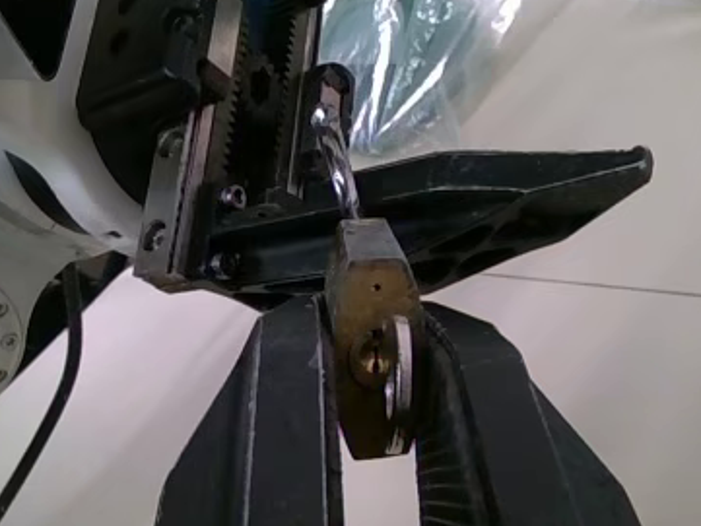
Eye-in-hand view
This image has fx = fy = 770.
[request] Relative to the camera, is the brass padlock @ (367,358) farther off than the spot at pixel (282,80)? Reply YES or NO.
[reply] NO.
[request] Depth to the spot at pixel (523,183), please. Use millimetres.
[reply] Maybe 123 millimetres.
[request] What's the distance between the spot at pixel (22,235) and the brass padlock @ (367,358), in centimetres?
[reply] Estimated: 13.3 centimetres.
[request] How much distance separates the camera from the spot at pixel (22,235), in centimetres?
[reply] Close to 18.9 centimetres.
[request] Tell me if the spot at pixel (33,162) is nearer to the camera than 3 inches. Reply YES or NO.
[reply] NO.
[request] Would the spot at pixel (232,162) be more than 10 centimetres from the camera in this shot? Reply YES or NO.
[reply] YES.
